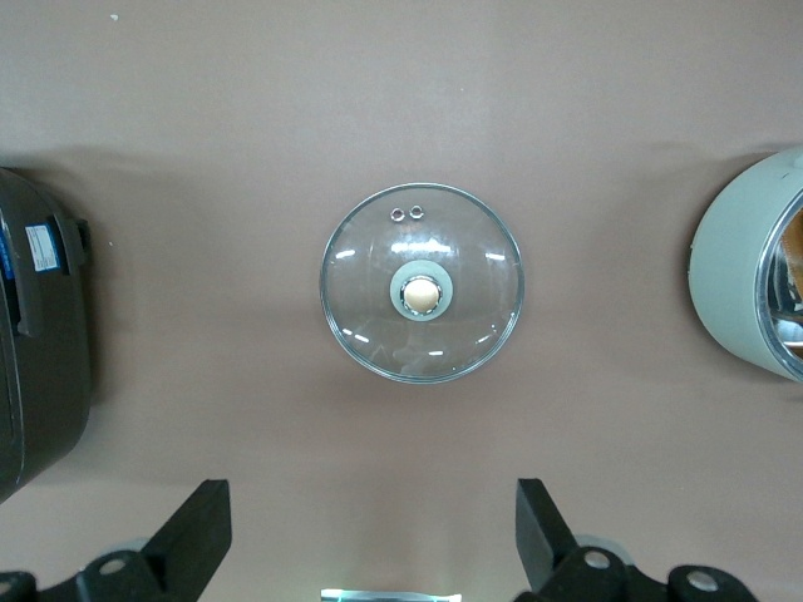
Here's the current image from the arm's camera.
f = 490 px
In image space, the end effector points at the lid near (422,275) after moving up.
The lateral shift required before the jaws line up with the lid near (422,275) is 0.028 m right.
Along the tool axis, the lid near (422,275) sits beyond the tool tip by 0.378 m.
